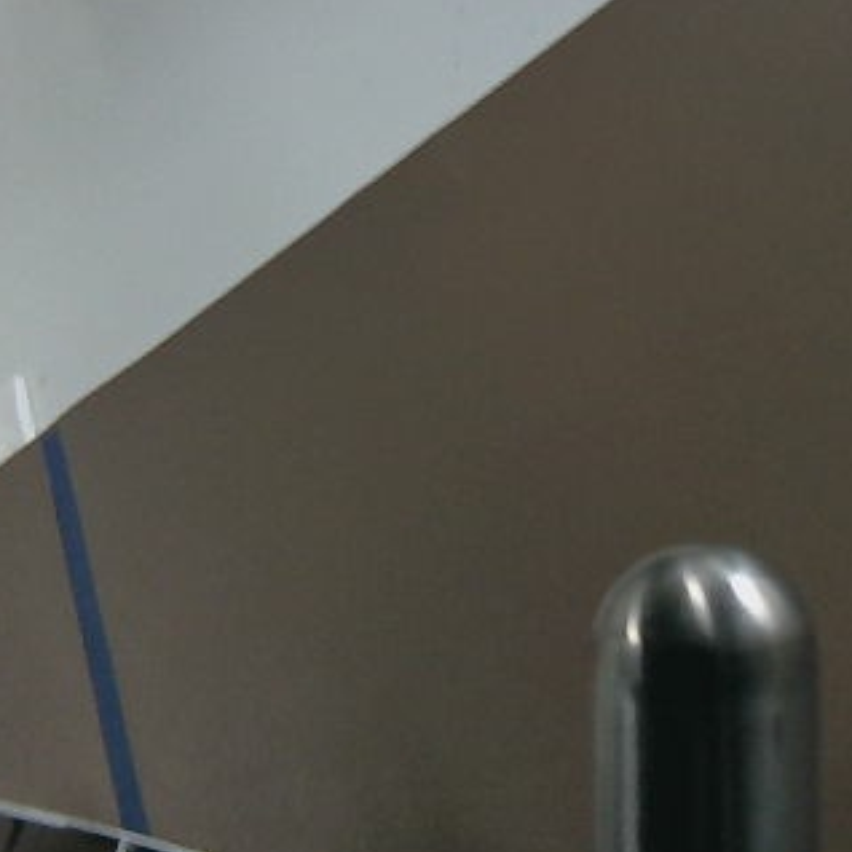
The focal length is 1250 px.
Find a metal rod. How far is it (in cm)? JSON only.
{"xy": [705, 649], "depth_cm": 10.1}
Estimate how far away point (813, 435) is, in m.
0.372
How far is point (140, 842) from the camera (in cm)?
40.5
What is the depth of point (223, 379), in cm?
50.8
